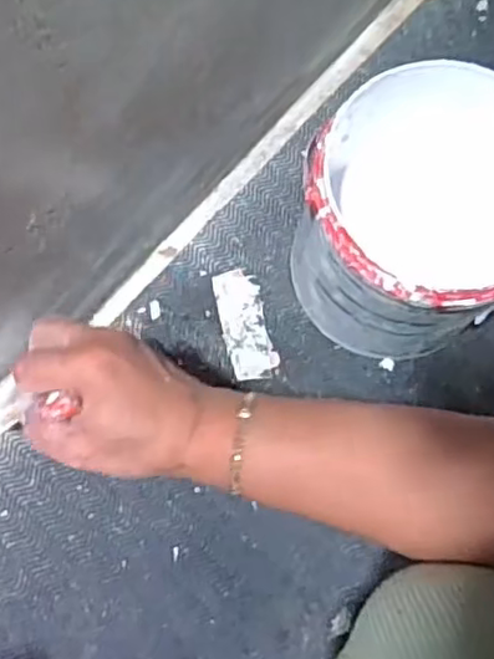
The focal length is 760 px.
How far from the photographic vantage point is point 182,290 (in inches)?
25.89

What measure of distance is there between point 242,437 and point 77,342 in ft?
0.347

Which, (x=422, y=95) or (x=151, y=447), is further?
(x=422, y=95)

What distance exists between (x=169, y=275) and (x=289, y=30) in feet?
0.759

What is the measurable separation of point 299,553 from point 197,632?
9.5 cm

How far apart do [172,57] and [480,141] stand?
0.247m

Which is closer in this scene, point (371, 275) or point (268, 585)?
point (371, 275)

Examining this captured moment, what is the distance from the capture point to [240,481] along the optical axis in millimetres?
411

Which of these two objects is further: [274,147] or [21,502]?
[274,147]

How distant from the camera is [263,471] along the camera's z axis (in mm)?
402

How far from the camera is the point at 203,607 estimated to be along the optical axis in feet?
1.952

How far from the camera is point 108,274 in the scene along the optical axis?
2.038 feet

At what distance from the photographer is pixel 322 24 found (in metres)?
0.623

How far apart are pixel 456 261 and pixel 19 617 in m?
0.425

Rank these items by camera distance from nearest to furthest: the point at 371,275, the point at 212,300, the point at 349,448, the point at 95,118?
the point at 349,448 < the point at 95,118 < the point at 371,275 < the point at 212,300

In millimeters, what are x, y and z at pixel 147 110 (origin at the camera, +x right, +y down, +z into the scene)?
(-64, -142, 473)

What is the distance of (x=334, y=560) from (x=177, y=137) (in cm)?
34.3

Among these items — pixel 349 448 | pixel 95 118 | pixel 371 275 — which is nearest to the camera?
pixel 349 448

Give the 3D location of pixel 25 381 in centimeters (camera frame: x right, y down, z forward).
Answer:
(-12.2, 2.8, 41.8)

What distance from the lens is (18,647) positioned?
0.575 m

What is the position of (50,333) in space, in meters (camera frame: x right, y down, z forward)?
(-0.115, 0.002, 0.438)

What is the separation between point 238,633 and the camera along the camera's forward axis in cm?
59.1

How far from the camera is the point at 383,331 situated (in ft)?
1.912
